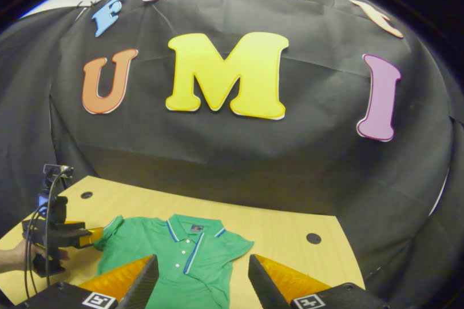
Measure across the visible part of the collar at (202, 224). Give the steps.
True size ≈ 15.9 cm
Endpoints: (168, 228), (222, 223)
Apparent size = √((222 - 168)² + (228 - 223)²) = 54 px
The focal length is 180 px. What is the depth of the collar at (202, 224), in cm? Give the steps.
Depth = focal length · true size / apparent size = 180 · 15.9 / 54 = 53.0 cm
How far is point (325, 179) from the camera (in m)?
0.483
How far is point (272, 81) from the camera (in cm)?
39.4
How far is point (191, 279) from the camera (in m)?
0.353
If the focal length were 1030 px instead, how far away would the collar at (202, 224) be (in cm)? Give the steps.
Depth = focal length · true size / apparent size = 1030 · 15.9 / 54 = 303.3 cm
